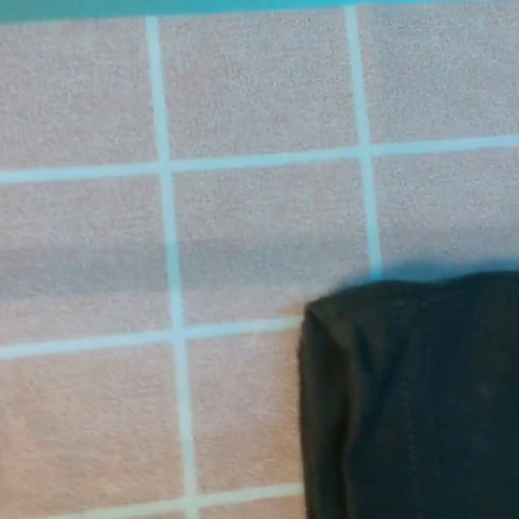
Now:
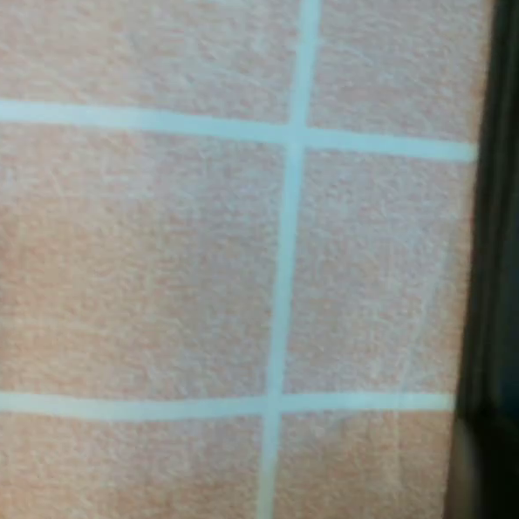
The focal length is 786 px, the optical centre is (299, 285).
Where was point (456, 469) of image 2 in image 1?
on the gripper
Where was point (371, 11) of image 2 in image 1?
out of view
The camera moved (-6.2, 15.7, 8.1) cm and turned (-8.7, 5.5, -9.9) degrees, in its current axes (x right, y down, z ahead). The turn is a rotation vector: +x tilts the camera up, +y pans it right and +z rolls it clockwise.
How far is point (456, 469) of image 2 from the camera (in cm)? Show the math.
In image 1: it moves with the camera, so can't triangulate
Estimated depth ~ 11.3 cm
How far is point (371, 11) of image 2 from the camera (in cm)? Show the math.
In image 1: out of view, so can't triangulate
Estimated depth ~ 11.5 cm
